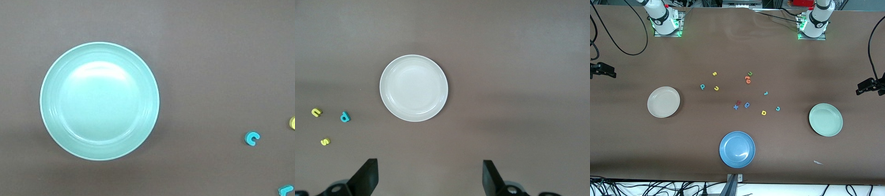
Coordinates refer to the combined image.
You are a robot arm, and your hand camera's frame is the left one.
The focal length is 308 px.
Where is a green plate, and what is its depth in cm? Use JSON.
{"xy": [100, 100], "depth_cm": 52.6}
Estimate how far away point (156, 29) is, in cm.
53.2
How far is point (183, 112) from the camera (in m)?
0.54
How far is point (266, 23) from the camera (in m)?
0.54
